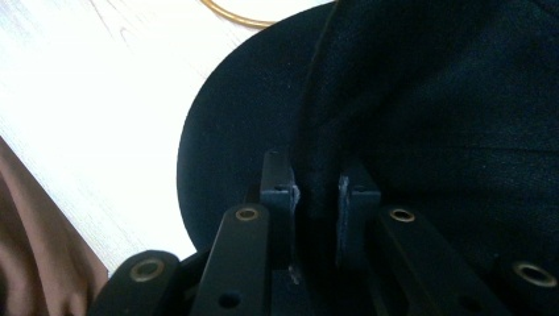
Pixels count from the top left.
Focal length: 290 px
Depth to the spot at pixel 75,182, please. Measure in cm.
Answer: 22.4 centimetres
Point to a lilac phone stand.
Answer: can't see any lilac phone stand
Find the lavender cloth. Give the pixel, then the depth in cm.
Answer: lavender cloth not visible
